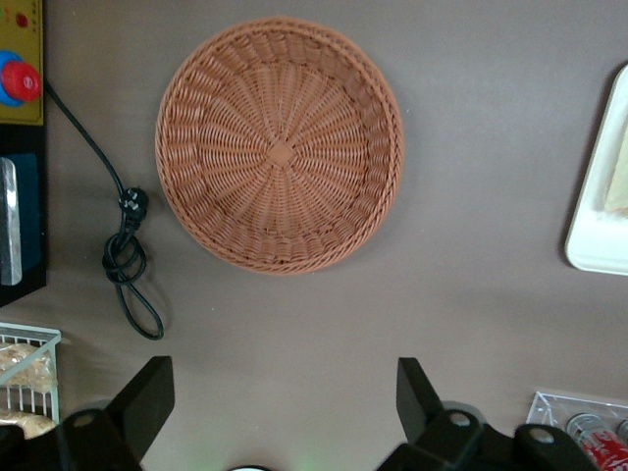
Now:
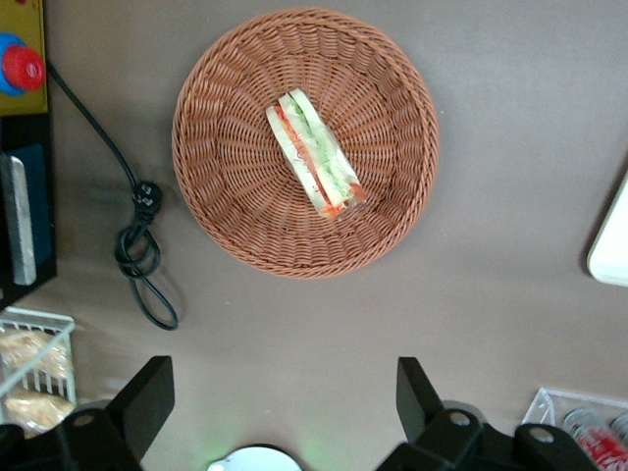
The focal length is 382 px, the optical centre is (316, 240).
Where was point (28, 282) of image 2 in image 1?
[14, 282]
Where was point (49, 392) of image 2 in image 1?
[32, 412]
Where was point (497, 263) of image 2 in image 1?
[476, 257]
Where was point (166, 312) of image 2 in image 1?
[152, 321]
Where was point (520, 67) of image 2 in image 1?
[476, 66]
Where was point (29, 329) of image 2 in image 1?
[16, 341]
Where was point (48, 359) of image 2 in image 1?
[32, 372]
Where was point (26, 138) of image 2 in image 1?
[21, 148]
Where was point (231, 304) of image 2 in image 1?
[216, 310]
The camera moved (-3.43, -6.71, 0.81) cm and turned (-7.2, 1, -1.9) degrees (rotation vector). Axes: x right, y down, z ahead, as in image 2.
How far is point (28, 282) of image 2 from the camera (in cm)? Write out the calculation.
Match in image 1: (14, 282)
Lens distortion: small
With the camera's turn undone = (14, 282) rotated by (7.2, -1, 1.9) degrees = (4, 224)
Shift in y = 224 - 282 = -58 px
Pixels from centre = 224 - 240 = -16 px
Depth = (focal length * move down - pixels from centre * move ahead) / shift = (382 * (-6.71) - (-16) * 0.81) / (-58) = (-2563.22 - (-12.96)) / (-58) = -2550.26 / (-58) = 44.0 cm
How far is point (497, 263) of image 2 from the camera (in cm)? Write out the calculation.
Match in image 1: (476, 257)
Lens distortion: small
With the camera's turn undone = (476, 257) rotated by (7.2, -1, 1.9) degrees = (469, 214)
Shift in y = 214 - 263 = -49 px
Pixels from centre = 214 - 240 = -26 px
Depth = (focal length * move down - pixels from centre * move ahead) / shift = (382 * (-6.71) - (-26) * 0.81) / (-49) = (-2563.22 - (-21.06)) / (-49) = -2542.16 / (-49) = 51.9 cm
